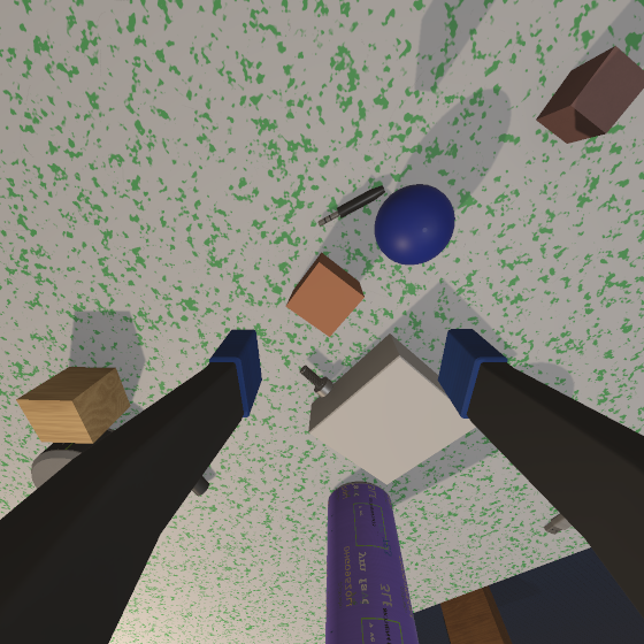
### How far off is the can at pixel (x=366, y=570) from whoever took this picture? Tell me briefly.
The estimated depth of the can at pixel (x=366, y=570) from the camera is 202 mm.

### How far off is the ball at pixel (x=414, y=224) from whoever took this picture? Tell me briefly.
The estimated depth of the ball at pixel (x=414, y=224) from the camera is 131 mm.

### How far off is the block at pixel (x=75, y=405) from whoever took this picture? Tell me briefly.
The estimated depth of the block at pixel (x=75, y=405) from the camera is 189 mm.

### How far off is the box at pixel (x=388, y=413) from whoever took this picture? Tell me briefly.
The estimated depth of the box at pixel (x=388, y=413) from the camera is 191 mm.

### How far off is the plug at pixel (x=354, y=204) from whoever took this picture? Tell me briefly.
The estimated depth of the plug at pixel (x=354, y=204) from the camera is 160 mm.

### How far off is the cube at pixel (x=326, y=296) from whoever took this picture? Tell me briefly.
The estimated depth of the cube at pixel (x=326, y=296) from the camera is 156 mm.

